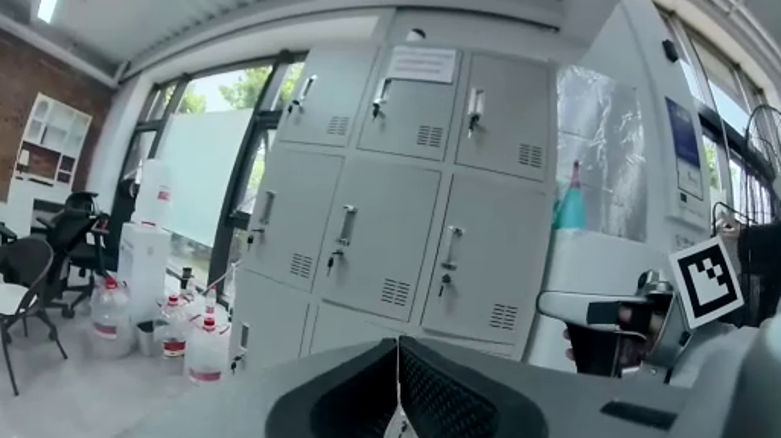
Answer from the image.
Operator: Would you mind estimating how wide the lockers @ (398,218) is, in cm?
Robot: Roughly 28.6 cm.
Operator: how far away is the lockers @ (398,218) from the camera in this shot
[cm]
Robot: Roughly 61.5 cm.
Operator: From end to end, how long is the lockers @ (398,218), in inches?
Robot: Roughly 16.5 in.
